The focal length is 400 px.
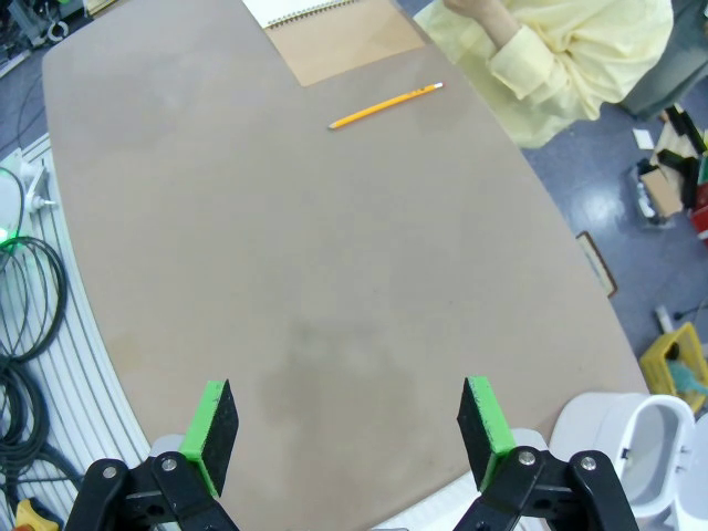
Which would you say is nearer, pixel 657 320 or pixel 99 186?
pixel 99 186

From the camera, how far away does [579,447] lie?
1.190 feet

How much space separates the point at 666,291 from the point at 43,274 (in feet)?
7.23

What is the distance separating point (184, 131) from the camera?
1.570 feet

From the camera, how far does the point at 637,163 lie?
5.047 ft

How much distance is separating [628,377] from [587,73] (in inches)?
18.55

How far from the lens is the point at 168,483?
8.4cm

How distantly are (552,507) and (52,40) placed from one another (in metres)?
2.37

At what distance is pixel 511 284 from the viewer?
1.539 ft

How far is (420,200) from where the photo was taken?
48.2 centimetres

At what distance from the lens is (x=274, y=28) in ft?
1.72

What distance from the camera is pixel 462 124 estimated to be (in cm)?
51.1

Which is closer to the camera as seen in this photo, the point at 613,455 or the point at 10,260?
the point at 613,455

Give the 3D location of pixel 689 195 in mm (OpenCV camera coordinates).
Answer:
(1731, -419, 1533)

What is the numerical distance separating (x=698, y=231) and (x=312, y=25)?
7.053 feet

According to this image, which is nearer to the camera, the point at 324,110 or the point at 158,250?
the point at 158,250

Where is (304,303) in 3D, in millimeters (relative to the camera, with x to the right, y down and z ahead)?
(-56, 30, 445)

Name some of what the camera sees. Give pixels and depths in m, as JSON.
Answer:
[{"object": "white round bin", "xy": [653, 443], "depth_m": 0.370}]
